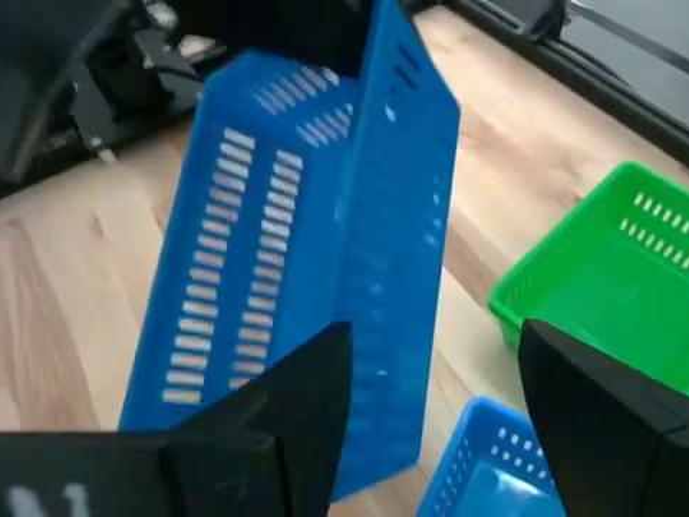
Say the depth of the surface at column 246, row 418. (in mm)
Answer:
62 millimeters.
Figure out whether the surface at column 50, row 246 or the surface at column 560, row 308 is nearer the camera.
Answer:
The surface at column 560, row 308.
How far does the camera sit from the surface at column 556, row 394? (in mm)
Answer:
81 millimeters.
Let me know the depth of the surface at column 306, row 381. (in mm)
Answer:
73 millimeters.
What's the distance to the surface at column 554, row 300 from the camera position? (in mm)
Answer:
325 millimeters.
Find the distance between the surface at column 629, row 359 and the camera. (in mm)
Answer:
292 millimeters.
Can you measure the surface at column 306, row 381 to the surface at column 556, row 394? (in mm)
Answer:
46 millimeters.
